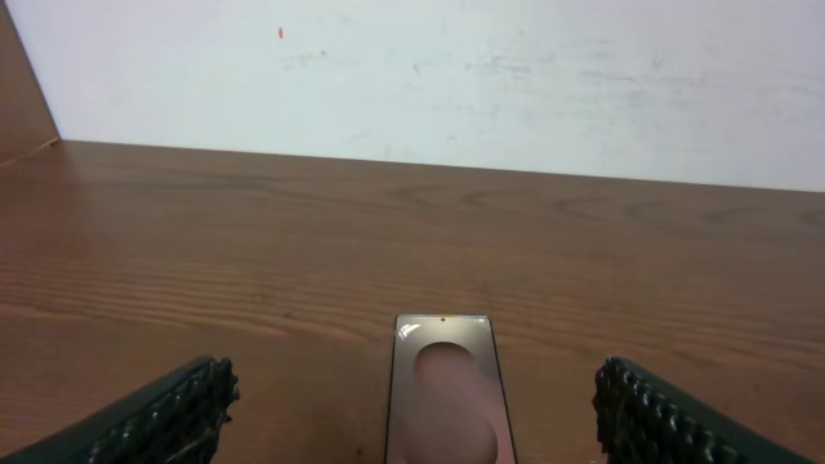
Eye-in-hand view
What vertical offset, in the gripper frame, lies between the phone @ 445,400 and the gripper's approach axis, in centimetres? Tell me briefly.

15.0 centimetres down in the tool frame.

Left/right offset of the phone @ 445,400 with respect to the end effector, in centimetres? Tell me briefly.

Approximately 2.0 centimetres to the right.

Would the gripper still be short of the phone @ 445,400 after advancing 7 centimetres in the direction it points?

Yep.

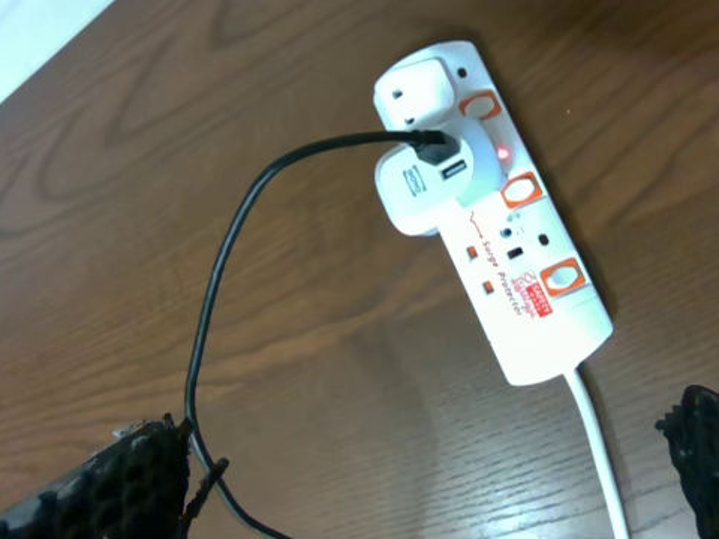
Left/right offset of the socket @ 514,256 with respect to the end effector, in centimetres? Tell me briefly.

Approximately 5.7 centimetres to the right.

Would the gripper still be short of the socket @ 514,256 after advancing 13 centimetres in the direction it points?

Yep.

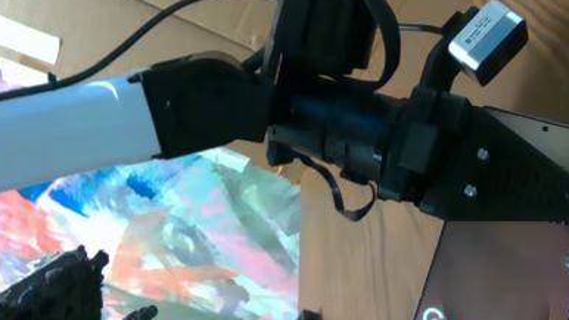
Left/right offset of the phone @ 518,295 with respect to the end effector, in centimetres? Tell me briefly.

Approximately 10.6 centimetres to the right.

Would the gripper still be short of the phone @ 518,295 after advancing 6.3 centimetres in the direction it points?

Yep.

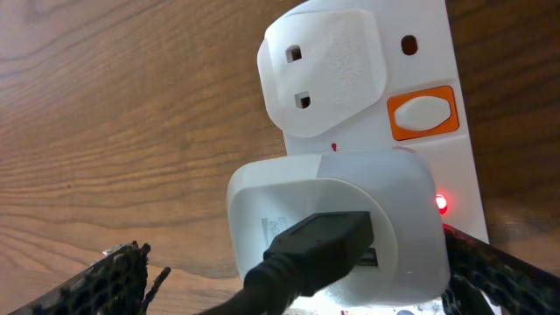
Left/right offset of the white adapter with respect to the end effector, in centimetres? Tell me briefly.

Approximately 1.8 centimetres to the right.

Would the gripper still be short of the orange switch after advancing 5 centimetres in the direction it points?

Nope.

